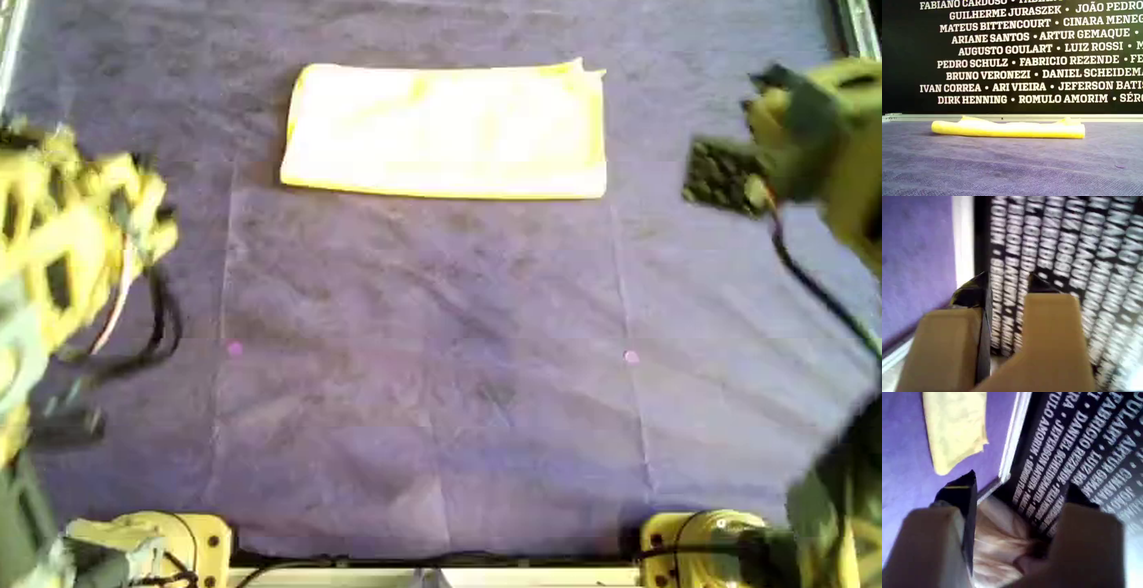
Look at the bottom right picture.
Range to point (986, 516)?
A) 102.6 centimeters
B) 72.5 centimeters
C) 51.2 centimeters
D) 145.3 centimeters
A) 102.6 centimeters

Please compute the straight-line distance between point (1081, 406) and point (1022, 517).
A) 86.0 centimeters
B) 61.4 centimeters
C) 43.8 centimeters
B) 61.4 centimeters

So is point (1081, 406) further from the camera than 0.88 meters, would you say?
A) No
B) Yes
A) No

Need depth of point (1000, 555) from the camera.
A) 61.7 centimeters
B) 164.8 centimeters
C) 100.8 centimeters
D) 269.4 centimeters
C) 100.8 centimeters

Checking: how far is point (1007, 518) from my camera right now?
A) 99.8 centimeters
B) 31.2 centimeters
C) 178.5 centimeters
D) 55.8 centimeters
A) 99.8 centimeters

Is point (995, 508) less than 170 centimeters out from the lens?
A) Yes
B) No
A) Yes

